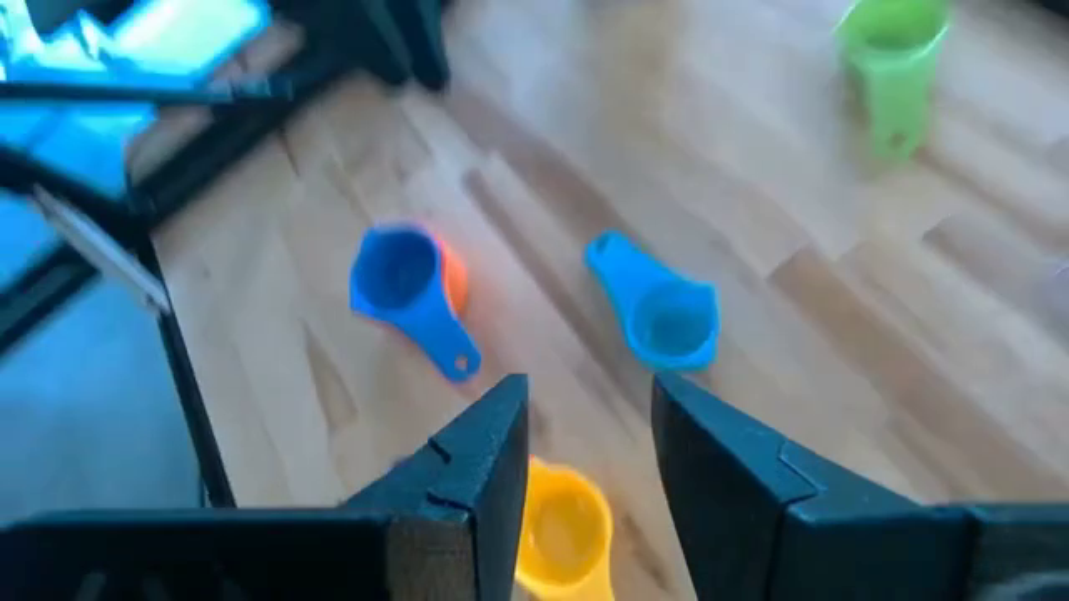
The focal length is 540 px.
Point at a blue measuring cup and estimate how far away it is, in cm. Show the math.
Position in the image: (665, 308)
Edge pixels: (628, 342), (669, 270)
Size in the image = √((669 − 628)² + (342 − 270)²) = 83 px
Physical size ≈ 5.9 cm
Depth = focal length × physical size ÷ size in the image = 540 × 5.9 ÷ 83 = 38.4 cm
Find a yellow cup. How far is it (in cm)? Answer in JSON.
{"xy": [565, 533], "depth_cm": 36.3}
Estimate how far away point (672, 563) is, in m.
0.34
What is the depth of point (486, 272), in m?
0.46
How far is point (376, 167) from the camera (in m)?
0.54
